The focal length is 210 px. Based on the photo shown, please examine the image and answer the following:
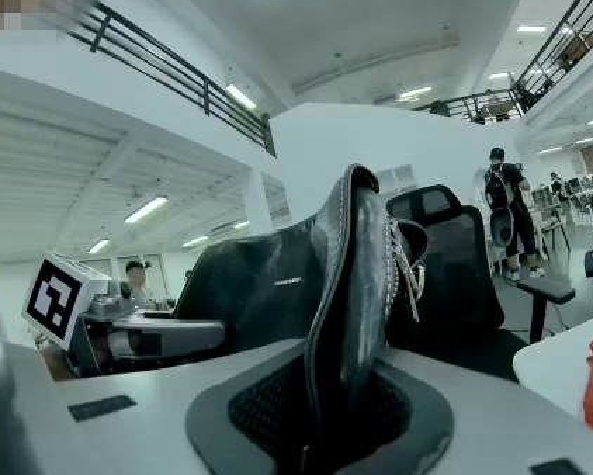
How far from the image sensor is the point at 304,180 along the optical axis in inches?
133.75

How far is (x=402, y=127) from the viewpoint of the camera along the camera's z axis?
275.9cm

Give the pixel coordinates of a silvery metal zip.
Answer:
[396, 274]

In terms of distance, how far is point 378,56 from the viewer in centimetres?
408.8

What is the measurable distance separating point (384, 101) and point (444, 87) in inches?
67.95

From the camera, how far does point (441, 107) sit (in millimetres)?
3662

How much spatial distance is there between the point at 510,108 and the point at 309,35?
4759 millimetres

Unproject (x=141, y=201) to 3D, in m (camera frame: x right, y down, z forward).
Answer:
(-2.492, -0.552, 3.053)

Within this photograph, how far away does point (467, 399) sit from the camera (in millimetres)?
41

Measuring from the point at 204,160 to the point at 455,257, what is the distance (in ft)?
9.557

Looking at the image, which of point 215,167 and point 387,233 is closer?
point 387,233

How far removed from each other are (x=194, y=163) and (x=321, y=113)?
7.262 feet

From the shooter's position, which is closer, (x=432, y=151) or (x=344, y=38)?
(x=432, y=151)

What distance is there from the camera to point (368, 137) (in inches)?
116.45

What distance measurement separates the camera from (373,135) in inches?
115.32

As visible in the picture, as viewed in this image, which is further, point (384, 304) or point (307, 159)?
point (307, 159)

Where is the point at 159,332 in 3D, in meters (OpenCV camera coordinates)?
(-0.118, 0.080, 0.161)

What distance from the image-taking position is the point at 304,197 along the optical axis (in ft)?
11.108
